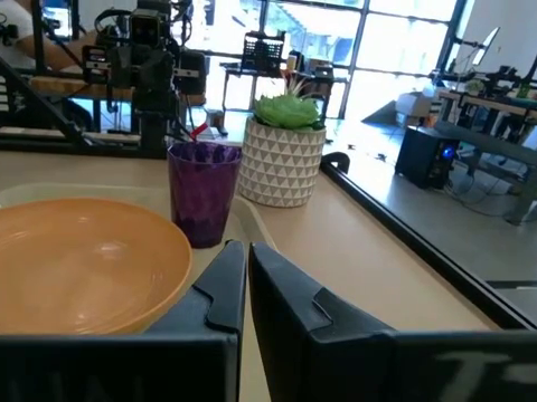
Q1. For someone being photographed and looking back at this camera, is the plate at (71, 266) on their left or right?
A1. right

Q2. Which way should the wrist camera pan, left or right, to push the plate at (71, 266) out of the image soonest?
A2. right

